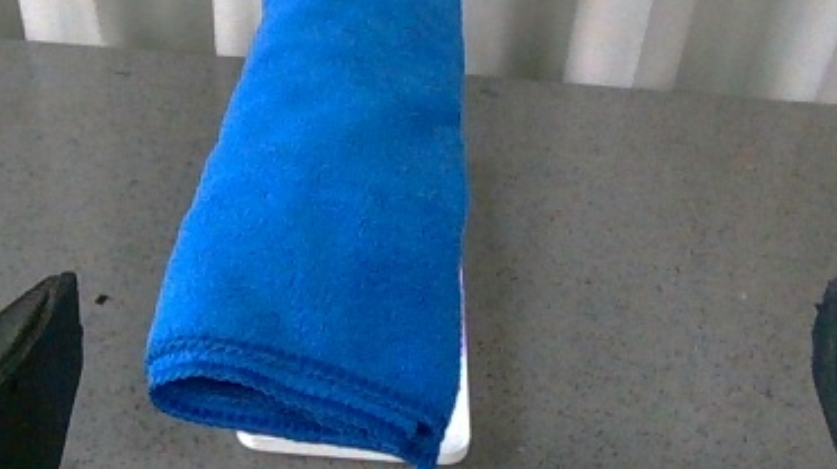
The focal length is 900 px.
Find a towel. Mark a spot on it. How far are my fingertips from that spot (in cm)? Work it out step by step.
Where the fingertips would meet: pixel (437, 313), depth ≈ 10.2 cm
Towel: pixel (305, 323), depth ≈ 28.1 cm
Forward = object depth − fingertip depth = 28.1 − 10.2 = 17.9 cm
Right of the fingertips ≈ -2.5 cm
Down from the fingertips ≈ 4.1 cm
Straight-line distance = √(forward² + right² + down²) = √(17.9² + (-2.5)² + 4.1²) = 18.5 cm
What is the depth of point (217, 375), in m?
0.269
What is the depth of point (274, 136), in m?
0.349
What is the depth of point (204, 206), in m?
0.323
